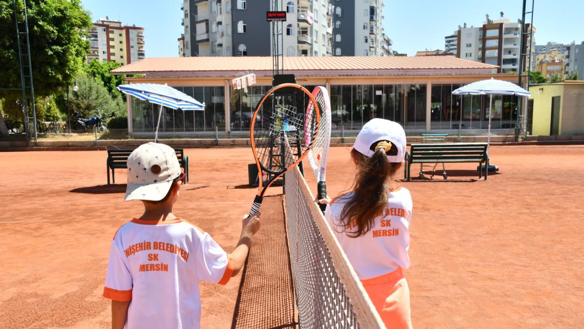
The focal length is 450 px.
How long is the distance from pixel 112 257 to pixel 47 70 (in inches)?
1147

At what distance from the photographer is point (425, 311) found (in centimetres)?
432

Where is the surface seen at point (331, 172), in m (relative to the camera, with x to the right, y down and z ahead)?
(1.32, 0.26, 15.16)

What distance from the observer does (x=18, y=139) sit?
88.8ft

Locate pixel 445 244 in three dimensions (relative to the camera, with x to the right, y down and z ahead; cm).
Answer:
(224, 116, 650)

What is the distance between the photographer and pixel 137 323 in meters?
2.11

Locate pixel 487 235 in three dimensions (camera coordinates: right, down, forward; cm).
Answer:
(306, 110, 698)

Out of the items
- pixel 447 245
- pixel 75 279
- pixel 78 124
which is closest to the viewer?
pixel 75 279

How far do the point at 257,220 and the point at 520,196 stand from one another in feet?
30.3

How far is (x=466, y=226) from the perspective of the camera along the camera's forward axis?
754 centimetres

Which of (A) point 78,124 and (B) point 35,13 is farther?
(A) point 78,124

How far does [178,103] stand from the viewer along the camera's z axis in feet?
46.1

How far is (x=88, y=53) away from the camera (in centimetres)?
3116

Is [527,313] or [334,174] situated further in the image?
[334,174]

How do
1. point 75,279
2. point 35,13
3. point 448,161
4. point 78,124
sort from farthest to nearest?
1. point 78,124
2. point 35,13
3. point 448,161
4. point 75,279

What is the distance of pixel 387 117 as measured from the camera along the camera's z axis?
3206 centimetres

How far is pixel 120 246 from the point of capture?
2.11 meters

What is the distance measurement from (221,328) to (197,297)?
2097mm

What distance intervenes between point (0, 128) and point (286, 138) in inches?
1195

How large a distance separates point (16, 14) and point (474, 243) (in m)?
28.0

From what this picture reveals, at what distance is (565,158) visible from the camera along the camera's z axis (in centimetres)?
1834

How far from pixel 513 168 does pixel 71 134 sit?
86.6ft
